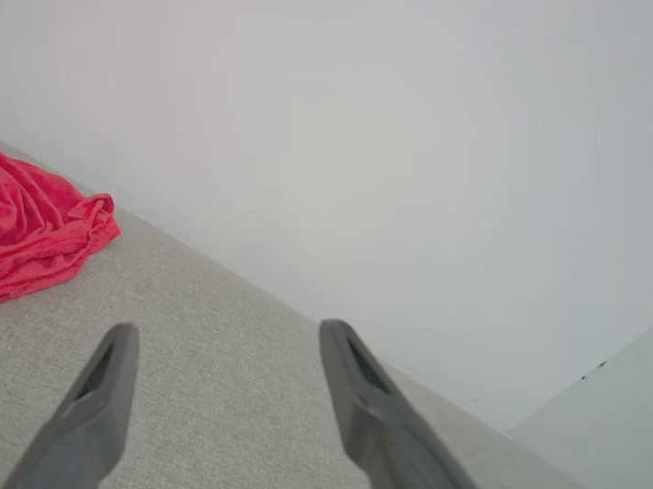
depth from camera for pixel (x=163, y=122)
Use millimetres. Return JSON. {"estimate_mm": 565}
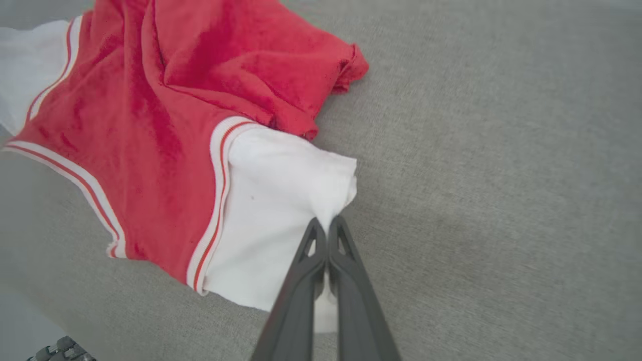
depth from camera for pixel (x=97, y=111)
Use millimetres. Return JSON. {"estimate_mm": 212}
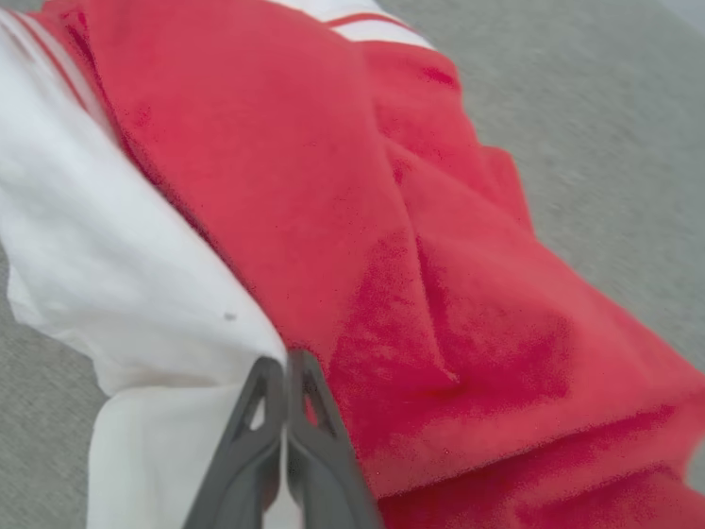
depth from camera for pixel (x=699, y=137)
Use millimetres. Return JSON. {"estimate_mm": 247}
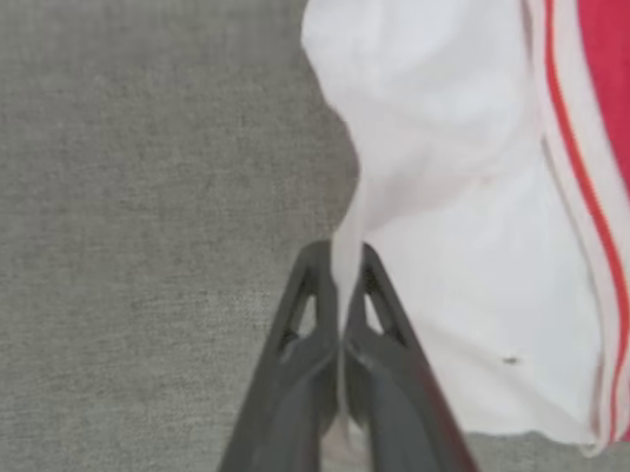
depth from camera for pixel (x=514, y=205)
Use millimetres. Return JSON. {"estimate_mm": 164}
